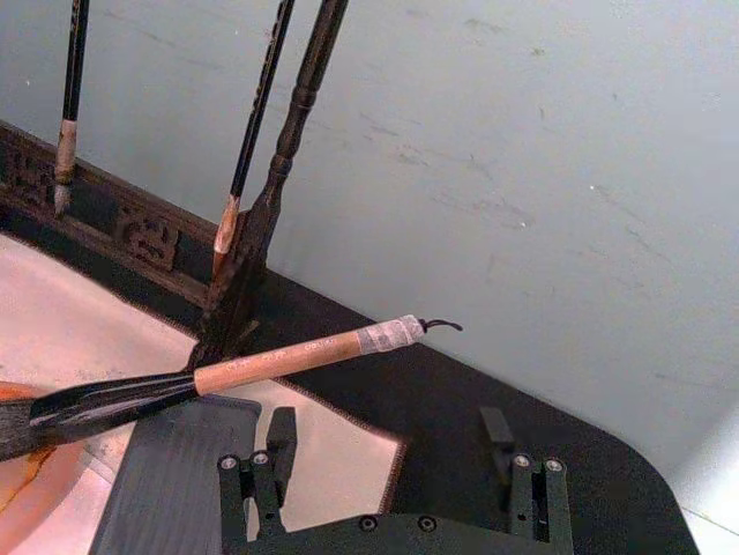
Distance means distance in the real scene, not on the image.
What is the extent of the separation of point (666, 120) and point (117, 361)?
1.482 feet

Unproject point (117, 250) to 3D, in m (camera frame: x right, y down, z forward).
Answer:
(-0.175, -0.019, 0.316)

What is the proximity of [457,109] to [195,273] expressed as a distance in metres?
0.257

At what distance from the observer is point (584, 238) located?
15.89 inches

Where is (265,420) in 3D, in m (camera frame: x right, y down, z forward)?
(-0.070, 0.098, 0.312)

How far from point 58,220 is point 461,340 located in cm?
36.4

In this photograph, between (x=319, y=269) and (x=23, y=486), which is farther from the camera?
(x=319, y=269)

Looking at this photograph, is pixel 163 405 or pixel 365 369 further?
pixel 365 369

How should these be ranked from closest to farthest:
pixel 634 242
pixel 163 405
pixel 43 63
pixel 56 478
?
pixel 163 405 → pixel 56 478 → pixel 634 242 → pixel 43 63

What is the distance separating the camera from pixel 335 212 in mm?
459

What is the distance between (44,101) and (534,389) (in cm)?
62.3

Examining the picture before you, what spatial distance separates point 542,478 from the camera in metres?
0.135

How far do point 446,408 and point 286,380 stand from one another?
0.143 metres

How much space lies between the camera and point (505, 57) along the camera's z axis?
0.371m

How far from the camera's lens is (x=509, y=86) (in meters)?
0.377

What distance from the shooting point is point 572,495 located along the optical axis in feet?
1.187

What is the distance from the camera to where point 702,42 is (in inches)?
13.11

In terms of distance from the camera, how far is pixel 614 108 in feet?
1.189

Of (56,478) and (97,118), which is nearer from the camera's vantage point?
(56,478)

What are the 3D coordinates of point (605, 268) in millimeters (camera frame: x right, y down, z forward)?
(215, -8, 408)

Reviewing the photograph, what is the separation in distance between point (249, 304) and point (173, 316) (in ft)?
0.249

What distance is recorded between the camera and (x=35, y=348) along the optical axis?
29.9 centimetres

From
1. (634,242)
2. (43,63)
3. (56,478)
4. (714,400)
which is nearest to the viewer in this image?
(56,478)
